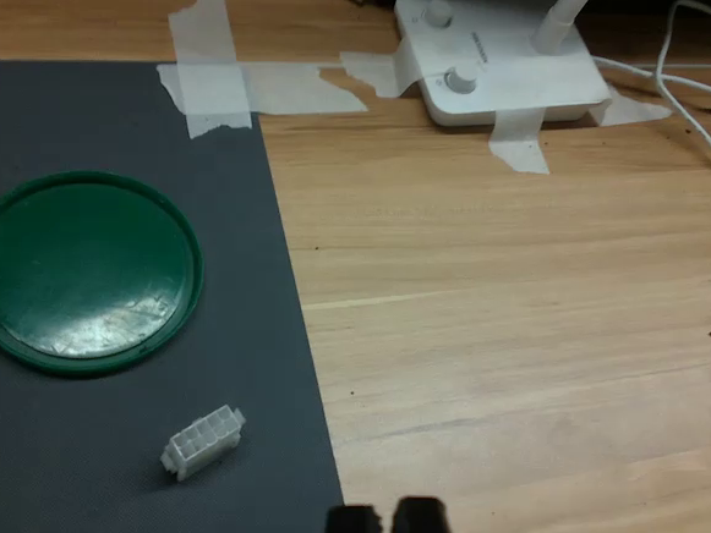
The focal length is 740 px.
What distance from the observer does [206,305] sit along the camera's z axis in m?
0.300

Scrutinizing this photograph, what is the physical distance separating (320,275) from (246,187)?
5.3cm

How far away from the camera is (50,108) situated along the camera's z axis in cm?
32.7

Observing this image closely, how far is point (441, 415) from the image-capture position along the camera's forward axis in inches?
12.00

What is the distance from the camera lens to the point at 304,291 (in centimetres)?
31.6

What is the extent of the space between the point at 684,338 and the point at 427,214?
13.7cm

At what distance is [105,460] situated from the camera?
26.1cm

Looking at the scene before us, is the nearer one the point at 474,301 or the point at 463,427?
the point at 463,427

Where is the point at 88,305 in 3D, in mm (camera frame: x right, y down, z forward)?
(-101, 15, 284)

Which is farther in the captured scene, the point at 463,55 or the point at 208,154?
the point at 463,55

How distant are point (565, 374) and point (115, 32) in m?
0.264

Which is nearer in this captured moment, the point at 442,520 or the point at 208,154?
the point at 442,520

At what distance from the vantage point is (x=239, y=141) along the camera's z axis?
0.346 metres

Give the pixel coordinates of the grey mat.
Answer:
(122,493)

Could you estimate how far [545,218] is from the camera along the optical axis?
1.225ft

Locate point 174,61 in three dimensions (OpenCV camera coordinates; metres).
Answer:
(-0.087, -0.098, 0.359)

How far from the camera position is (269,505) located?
0.269 metres

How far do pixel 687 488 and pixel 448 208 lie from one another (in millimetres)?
161
